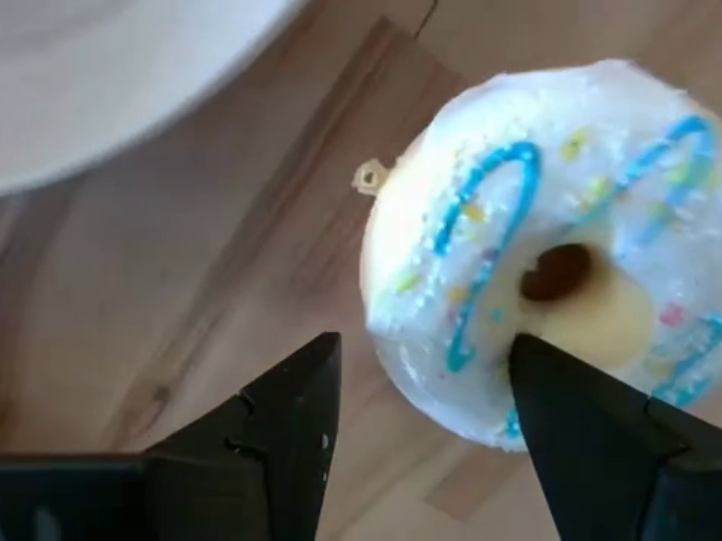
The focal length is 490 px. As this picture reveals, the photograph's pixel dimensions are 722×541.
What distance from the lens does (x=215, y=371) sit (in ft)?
0.45

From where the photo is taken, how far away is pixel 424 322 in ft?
0.30

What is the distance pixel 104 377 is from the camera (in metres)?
0.14

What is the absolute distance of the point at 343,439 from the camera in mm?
147

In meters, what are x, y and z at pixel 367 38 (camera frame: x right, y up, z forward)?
(0.002, 0.050, 0.106)

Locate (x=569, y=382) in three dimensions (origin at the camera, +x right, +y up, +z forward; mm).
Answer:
(35, -19, 80)

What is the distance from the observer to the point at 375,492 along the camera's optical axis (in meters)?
0.15

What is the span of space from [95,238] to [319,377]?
7.4 centimetres

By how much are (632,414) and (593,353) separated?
0.095 ft

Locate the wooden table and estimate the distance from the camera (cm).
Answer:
(131, 301), 12.8 cm

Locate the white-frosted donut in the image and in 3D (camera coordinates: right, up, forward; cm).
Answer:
(576, 247), at (4.4, 0.5, 9.6)

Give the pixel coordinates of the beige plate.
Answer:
[71, 83]

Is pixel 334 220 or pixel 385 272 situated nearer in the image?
pixel 385 272

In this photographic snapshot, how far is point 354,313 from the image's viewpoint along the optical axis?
131 millimetres

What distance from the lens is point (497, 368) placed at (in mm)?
101

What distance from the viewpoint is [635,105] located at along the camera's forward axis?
0.256 ft

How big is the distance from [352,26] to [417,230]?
50 millimetres

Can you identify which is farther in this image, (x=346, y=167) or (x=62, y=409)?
(x=62, y=409)

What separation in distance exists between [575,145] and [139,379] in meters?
0.12

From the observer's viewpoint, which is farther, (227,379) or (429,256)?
(227,379)
